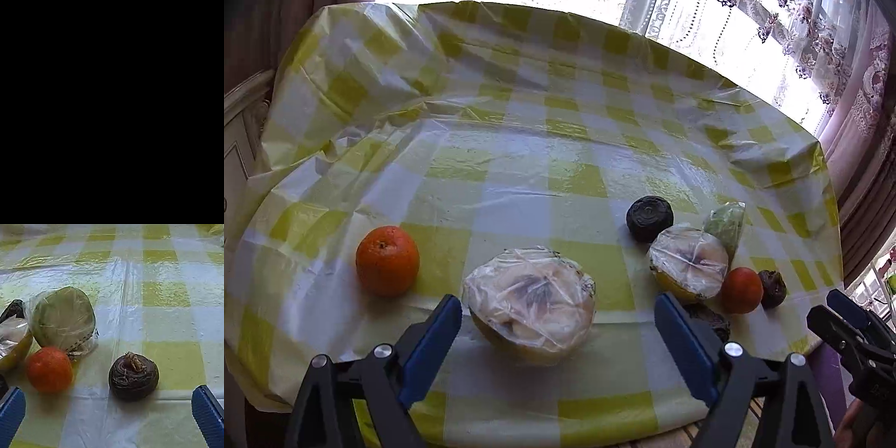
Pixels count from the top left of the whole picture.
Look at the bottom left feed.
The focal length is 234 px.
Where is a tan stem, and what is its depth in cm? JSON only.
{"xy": [137, 365], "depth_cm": 17.4}
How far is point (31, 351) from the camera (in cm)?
21.6
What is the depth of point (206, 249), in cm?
38.1
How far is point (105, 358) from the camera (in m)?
0.214
